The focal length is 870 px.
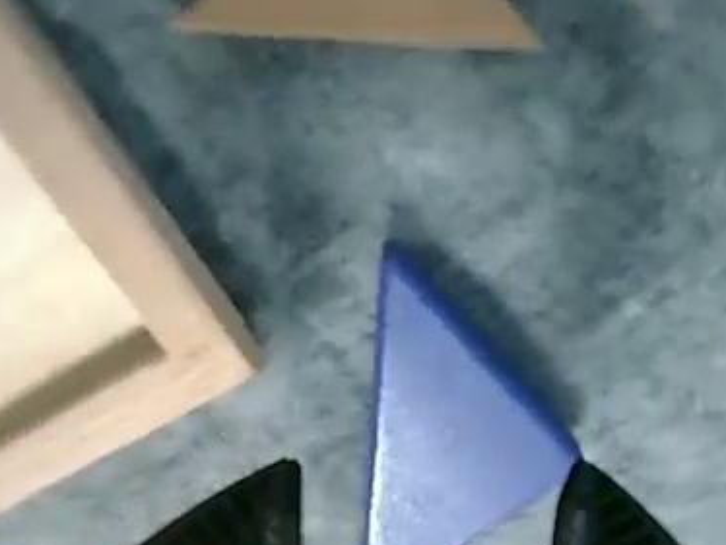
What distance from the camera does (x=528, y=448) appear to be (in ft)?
0.452

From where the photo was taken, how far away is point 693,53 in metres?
0.125

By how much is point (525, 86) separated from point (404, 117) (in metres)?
0.018

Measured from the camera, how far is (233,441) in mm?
148

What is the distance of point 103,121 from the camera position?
12.9 centimetres

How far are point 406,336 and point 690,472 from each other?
5.8 centimetres

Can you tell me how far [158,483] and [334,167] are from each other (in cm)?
6.5

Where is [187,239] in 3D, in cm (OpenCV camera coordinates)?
(-2.7, -0.5, 13.5)

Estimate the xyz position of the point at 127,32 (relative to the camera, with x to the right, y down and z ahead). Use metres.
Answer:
(-0.033, -0.034, 0.125)

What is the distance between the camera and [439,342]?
0.132 m

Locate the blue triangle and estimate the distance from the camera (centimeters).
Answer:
(445, 433), 13.7 centimeters

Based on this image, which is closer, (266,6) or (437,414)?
(266,6)

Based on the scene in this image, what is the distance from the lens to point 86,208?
125mm

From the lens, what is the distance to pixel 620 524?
4.15 inches

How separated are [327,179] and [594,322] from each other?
0.159ft

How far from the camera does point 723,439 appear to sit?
14.7 cm

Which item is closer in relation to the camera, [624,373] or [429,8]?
[429,8]
